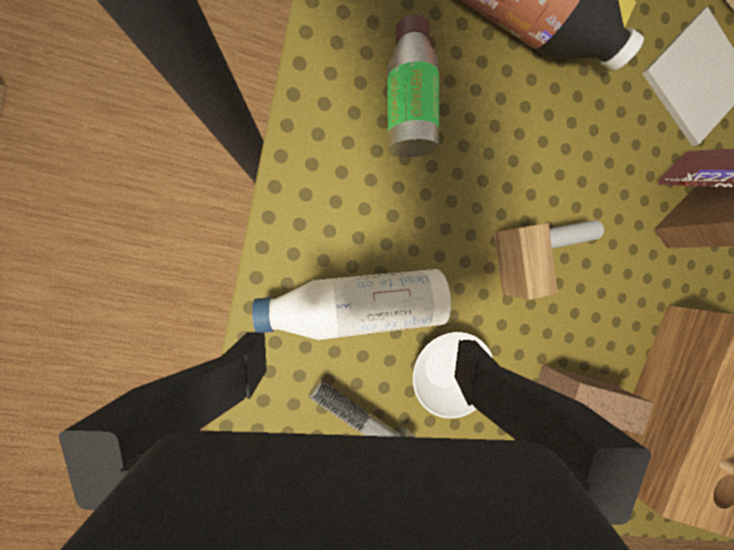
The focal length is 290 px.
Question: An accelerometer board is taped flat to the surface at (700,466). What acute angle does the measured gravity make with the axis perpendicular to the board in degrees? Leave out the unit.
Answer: 0

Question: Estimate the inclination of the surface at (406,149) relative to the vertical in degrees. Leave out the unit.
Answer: 0

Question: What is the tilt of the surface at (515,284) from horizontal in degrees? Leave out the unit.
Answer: 90

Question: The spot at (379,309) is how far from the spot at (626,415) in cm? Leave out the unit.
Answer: 27.4

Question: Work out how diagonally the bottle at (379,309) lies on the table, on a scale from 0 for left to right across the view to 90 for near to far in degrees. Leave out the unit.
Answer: 5

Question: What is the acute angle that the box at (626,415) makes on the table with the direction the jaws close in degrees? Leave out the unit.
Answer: 15

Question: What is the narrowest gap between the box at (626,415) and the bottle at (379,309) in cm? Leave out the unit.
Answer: 14.4

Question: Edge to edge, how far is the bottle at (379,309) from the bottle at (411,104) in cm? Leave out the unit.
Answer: 11.0

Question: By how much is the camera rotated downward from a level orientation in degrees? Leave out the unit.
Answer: 80

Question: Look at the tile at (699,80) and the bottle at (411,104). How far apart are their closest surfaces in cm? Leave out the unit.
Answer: 25.3

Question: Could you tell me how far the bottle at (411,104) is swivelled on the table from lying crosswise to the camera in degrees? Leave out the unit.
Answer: 89

